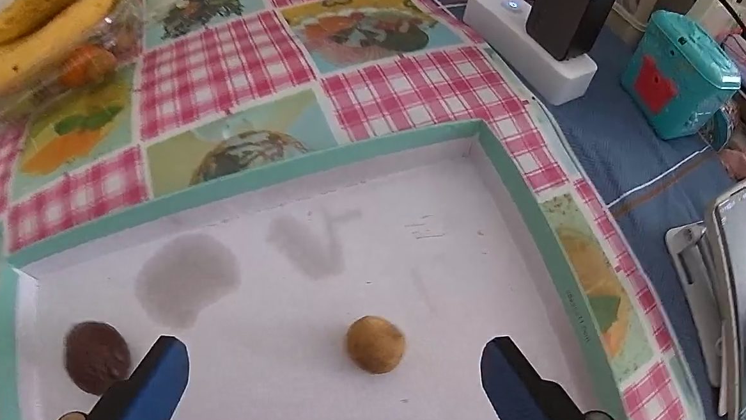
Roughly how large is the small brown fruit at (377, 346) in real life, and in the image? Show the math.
True size ≈ 2.5 cm
Edges: (350, 327), (400, 361)
Apparent size = √((400 − 350)² + (361 − 327)²) = 60 px
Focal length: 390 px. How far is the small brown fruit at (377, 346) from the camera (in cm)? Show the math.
Distance = focal length × true size / apparent size = 390 × 2.5 / 60 = 16.2 cm
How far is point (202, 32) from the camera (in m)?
0.297
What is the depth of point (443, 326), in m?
0.177
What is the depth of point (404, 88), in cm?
23.8
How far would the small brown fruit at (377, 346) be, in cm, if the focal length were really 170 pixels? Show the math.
Distance = focal length × true size / apparent size = 170 × 2.5 / 60 = 7.1 cm
